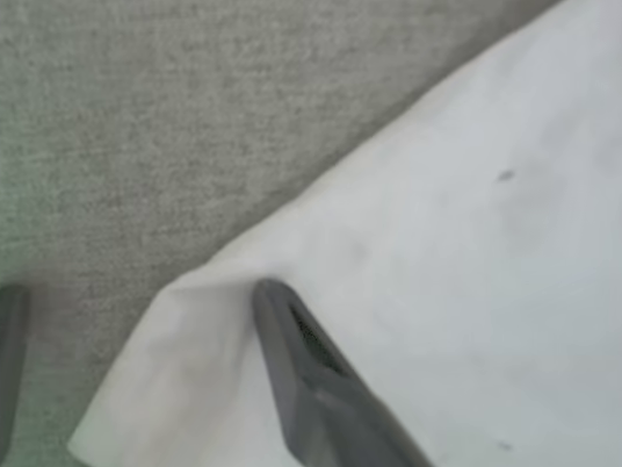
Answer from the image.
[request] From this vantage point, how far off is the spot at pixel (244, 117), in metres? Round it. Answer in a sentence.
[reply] From the lens, the spot at pixel (244, 117) is about 0.10 m away.
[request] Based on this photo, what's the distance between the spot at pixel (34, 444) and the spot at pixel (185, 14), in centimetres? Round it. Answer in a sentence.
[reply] The estimated distance from the spot at pixel (185, 14) to the spot at pixel (34, 444) is 8 cm.
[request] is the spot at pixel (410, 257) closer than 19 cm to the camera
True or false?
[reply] True
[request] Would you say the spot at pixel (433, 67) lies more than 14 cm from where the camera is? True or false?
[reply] False
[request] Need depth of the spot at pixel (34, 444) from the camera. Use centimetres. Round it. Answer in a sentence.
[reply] The distance from the camera to the spot at pixel (34, 444) is 9 cm.
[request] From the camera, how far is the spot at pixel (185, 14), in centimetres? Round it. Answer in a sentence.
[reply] Along the camera's viewing axis, the spot at pixel (185, 14) is 9 cm out.
